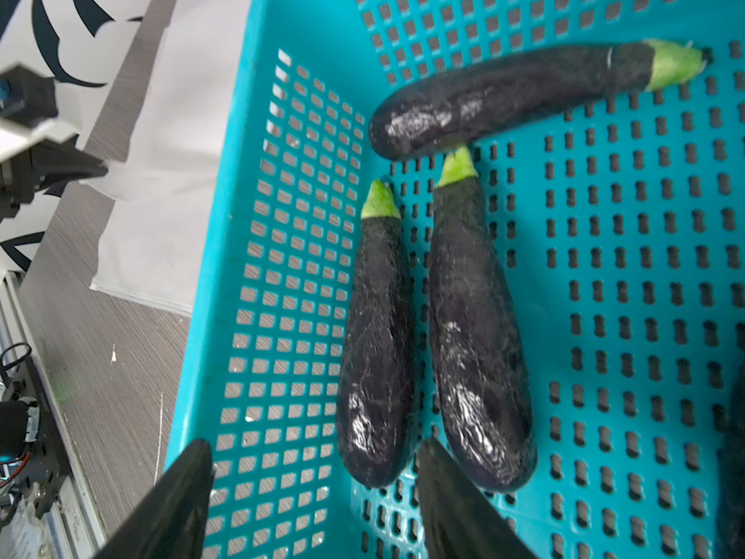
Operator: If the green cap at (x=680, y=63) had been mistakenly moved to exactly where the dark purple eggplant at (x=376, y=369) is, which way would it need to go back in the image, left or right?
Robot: right
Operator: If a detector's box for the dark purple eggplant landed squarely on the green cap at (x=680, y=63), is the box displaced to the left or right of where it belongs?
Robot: right
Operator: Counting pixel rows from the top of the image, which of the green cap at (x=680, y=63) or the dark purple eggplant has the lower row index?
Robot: the green cap
